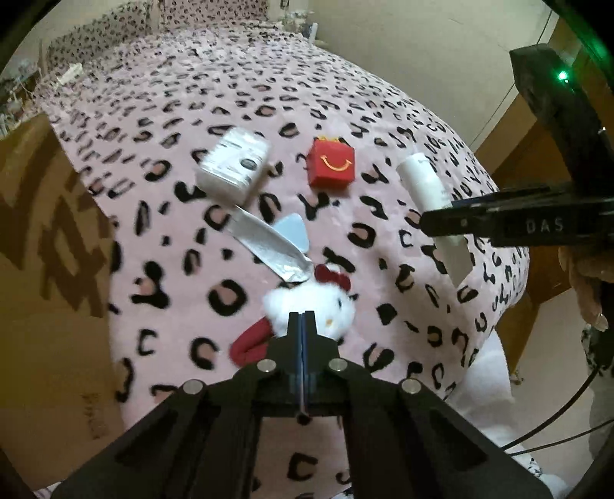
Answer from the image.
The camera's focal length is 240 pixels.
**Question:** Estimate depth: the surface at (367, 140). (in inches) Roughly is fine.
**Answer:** 14

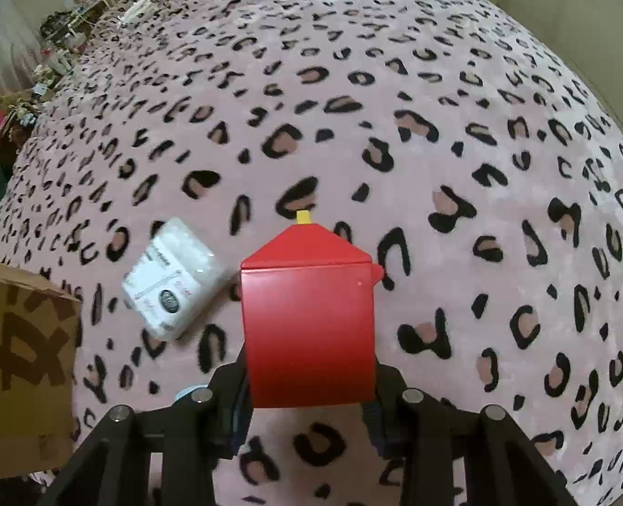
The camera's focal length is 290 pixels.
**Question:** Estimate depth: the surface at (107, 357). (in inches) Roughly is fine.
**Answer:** 8

